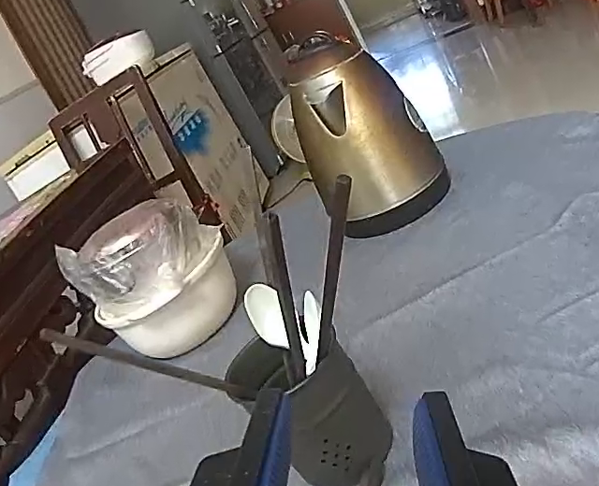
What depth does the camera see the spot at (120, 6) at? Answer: 9.2 feet
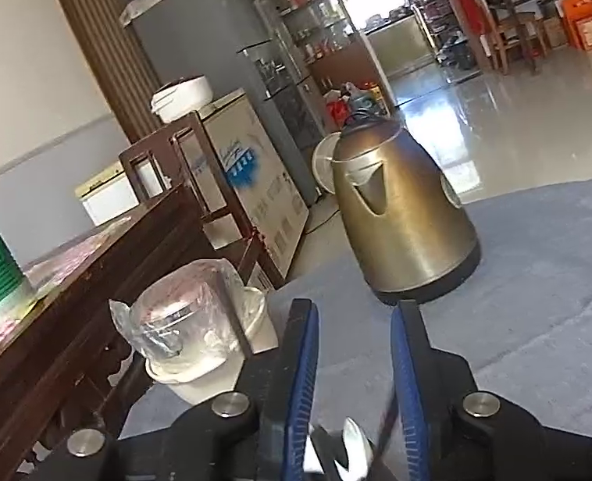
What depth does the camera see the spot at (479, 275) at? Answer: 1.8 feet
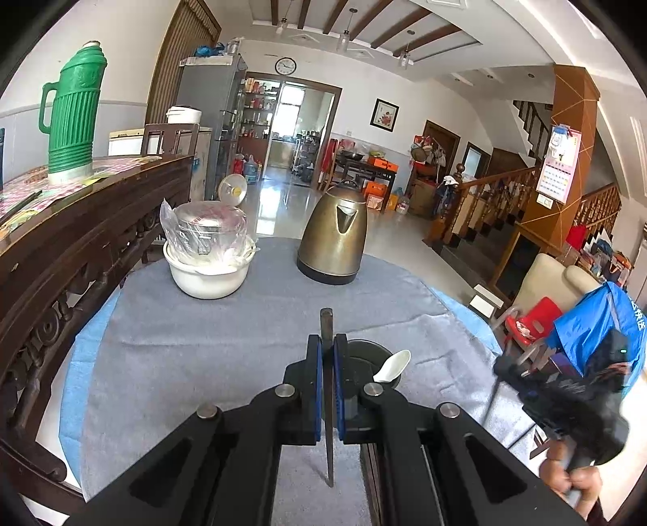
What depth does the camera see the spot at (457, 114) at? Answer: 12.6 feet
